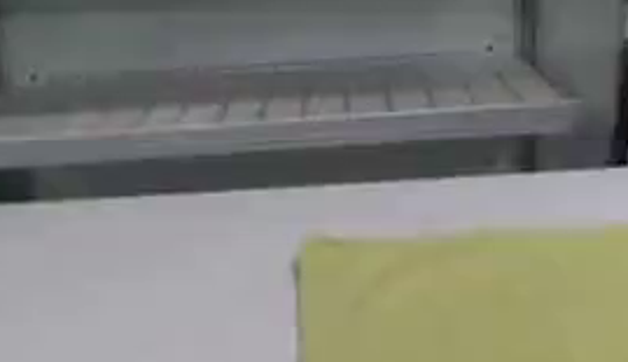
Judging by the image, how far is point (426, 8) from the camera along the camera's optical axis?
1.329 meters

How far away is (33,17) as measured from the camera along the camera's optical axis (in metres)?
1.345

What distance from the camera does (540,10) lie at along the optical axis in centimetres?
117.2

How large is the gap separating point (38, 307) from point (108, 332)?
5.7cm

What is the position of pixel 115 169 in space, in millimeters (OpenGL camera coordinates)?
(-345, 18, -1369)

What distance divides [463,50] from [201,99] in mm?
473

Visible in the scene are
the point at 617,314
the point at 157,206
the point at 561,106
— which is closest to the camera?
the point at 617,314

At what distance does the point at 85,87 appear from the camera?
4.237 ft

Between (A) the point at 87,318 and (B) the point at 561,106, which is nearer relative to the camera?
(A) the point at 87,318

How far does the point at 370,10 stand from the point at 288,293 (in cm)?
99.9

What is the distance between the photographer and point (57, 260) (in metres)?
0.465

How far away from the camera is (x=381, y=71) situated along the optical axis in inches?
49.23

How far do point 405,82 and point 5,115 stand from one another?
1.931 feet

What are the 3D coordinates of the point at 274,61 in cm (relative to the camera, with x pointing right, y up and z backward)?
(-6.7, 20.3, -135.9)

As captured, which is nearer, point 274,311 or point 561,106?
point 274,311

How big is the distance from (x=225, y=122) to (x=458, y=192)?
53.0cm

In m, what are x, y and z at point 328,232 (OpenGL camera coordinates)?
(0.009, -0.033, -0.479)

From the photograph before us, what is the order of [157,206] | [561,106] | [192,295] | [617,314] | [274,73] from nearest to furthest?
[617,314], [192,295], [157,206], [561,106], [274,73]

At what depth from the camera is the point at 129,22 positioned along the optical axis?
4.413 ft

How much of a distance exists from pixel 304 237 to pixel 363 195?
0.279 ft

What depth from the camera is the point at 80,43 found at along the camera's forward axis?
1.356 metres

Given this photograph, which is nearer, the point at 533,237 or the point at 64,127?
the point at 533,237

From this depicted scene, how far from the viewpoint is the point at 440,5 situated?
1327mm
